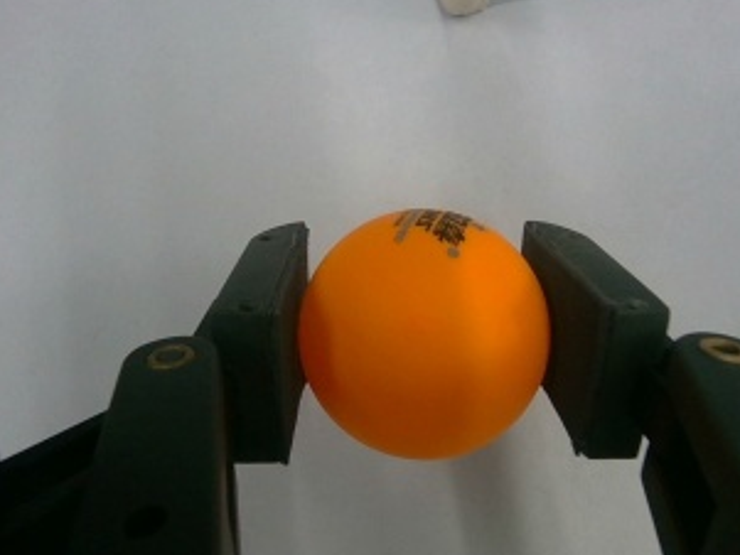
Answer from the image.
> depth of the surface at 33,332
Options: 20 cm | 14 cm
14 cm
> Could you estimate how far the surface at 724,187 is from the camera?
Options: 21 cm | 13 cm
13 cm
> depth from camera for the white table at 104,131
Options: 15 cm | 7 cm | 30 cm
15 cm
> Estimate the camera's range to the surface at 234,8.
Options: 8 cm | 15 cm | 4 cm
15 cm
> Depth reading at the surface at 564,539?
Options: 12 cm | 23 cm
12 cm
